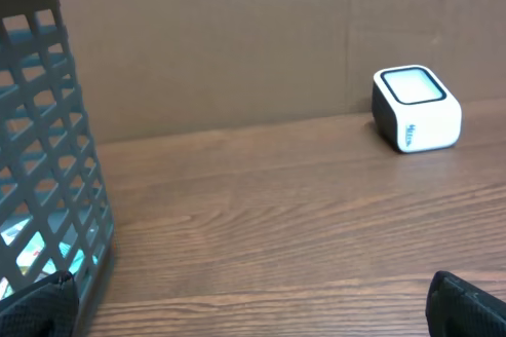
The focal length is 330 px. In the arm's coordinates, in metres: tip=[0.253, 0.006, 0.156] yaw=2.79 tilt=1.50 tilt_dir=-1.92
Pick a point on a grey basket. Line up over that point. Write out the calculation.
Grey basket: pixel (27, 182)
Spot straight below the gripper: below the picture
Error right in the picture: about -0.135 m
Error up in the picture: about 0.103 m
Picture right, in the arm's axes = (cos(yaw), sin(yaw)) = (cos(2.79), sin(2.79)) = (-0.939, 0.344)
Picture up, in the arm's axes = (-sin(yaw), cos(yaw)) = (-0.344, -0.939)
Move = error right * picture right + error up * picture up = -0.135 * (-0.939, 0.344) + 0.103 * (-0.344, -0.939) = (0.091, -0.143) m
Target = tip + move = (0.253, 0.006) + (0.091, -0.143) = (0.344, -0.137) m
Length of the move = sqrt(0.091^2 + (-0.143)^2) = 0.169 m
Already lined up (within 0.02 m)? 0.169 >= 0.02, so no
